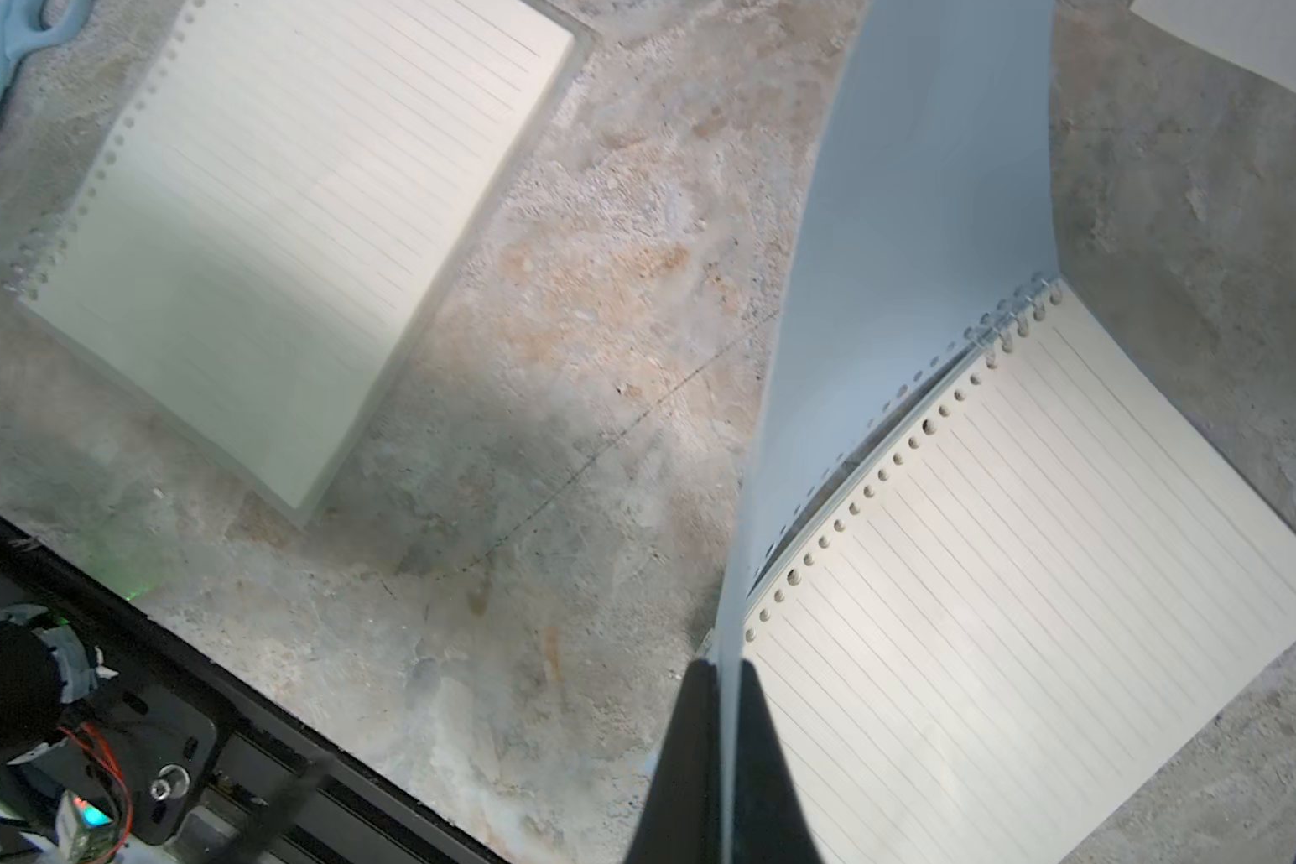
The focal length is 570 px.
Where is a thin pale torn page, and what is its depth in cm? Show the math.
Position in the image: (321, 124)
Edges: (135, 96), (443, 267)
Span in pixels = √((443 - 135)² + (267 - 96)²) = 352 px
Physical span ≈ 18.1 cm
Depth = focal length × physical span / span in pixels = 570 × 18.1 / 352 = 29.3 cm
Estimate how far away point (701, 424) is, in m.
0.27
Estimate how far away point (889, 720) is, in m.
0.26
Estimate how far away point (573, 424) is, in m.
0.27
